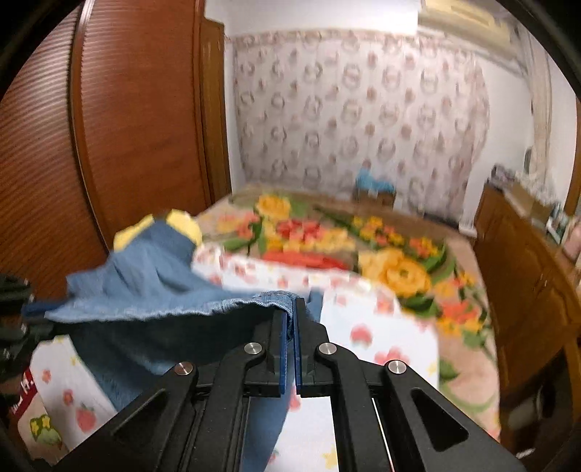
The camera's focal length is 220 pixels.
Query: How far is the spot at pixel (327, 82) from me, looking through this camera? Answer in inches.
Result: 56.6 in from the camera.
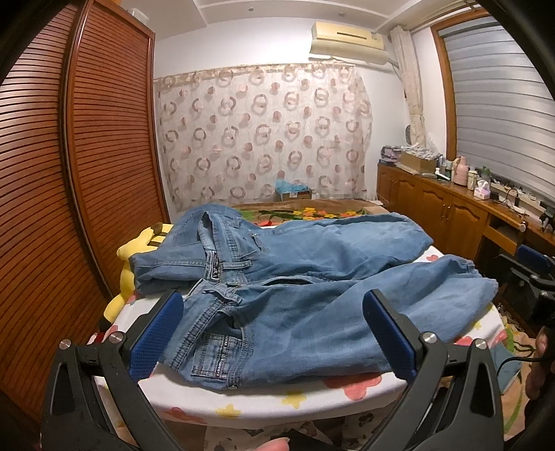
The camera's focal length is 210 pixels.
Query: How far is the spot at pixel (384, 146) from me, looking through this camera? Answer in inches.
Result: 81.8 in from the camera.
